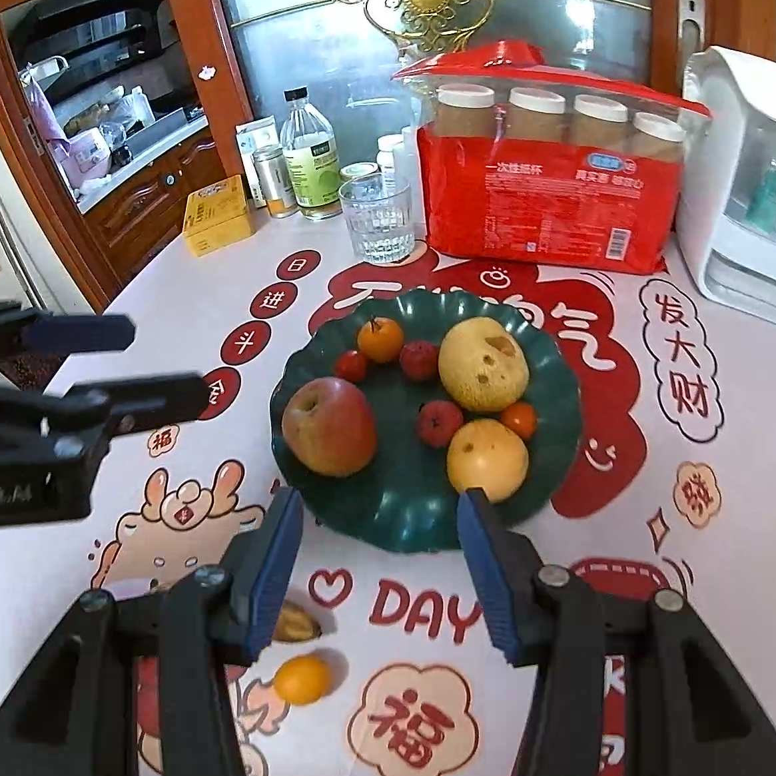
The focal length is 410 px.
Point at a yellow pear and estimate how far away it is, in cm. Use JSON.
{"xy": [483, 366], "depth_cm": 26.8}
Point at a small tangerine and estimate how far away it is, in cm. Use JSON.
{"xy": [380, 340], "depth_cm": 33.8}
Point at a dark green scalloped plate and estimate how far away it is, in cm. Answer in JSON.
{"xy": [552, 466], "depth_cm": 25.7}
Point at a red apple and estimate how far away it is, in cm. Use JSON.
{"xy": [329, 426], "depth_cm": 26.0}
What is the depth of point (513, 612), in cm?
6.9
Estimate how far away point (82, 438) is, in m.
0.082
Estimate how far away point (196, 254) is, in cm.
54.5
